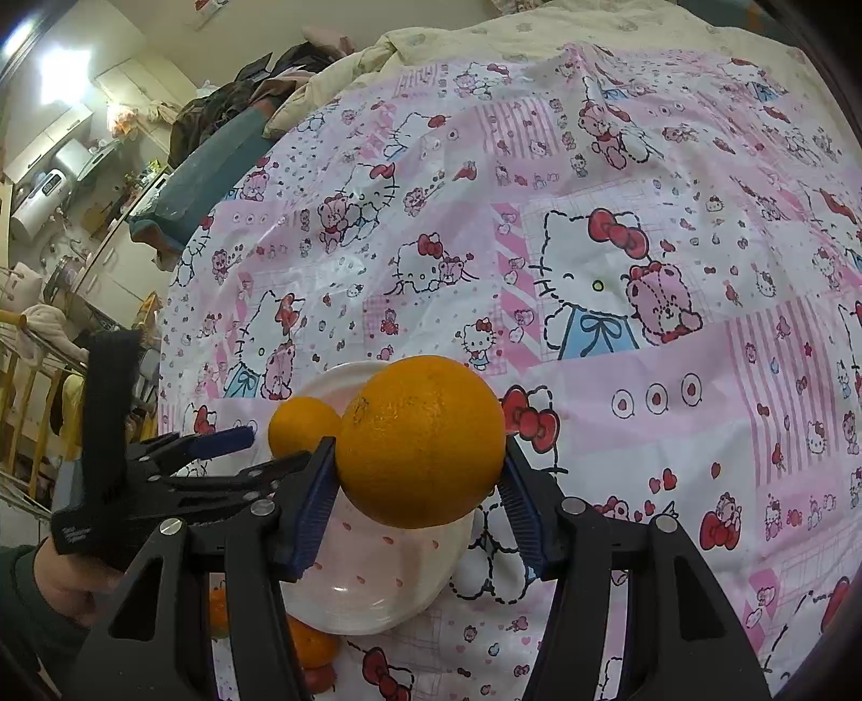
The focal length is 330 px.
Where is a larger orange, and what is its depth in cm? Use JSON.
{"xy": [420, 446], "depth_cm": 9.4}
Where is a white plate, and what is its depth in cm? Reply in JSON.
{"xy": [372, 575], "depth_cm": 18.8}
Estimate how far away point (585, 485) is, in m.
0.153
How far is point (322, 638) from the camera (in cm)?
16.2
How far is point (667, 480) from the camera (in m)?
0.128
